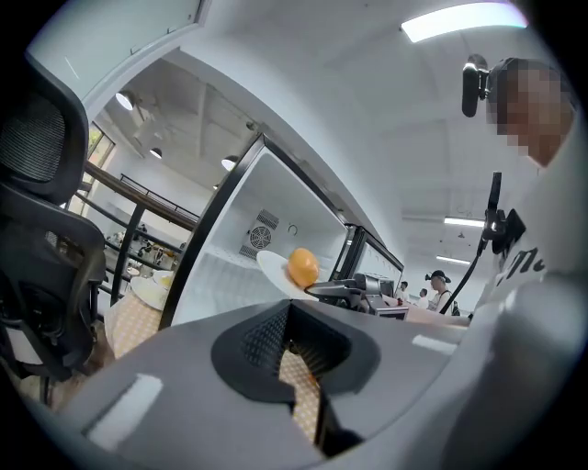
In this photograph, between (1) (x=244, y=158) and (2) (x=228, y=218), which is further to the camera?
(2) (x=228, y=218)

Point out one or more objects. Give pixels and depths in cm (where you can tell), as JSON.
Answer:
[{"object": "plate", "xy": [273, 271]}, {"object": "food", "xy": [302, 267], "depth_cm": 27.8}]

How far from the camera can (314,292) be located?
26.5 cm

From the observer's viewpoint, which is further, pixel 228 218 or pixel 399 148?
pixel 399 148

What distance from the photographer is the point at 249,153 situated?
22.7cm

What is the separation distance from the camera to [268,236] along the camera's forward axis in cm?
51.8

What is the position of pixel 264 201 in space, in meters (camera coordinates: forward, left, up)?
(0.470, 0.104, 0.114)

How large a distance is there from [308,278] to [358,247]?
238 mm

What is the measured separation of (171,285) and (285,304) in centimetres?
22.4

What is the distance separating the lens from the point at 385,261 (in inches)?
19.79

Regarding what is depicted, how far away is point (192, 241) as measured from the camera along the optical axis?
19.6 cm

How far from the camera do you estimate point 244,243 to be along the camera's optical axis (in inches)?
18.42

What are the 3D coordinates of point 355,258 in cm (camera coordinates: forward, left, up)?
(42.0, -19.6, -7.8)

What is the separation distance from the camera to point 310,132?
1.264 meters

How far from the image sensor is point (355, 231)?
445mm

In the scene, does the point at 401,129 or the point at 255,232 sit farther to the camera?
the point at 401,129

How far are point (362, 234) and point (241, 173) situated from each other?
1.295ft

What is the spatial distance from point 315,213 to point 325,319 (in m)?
0.371
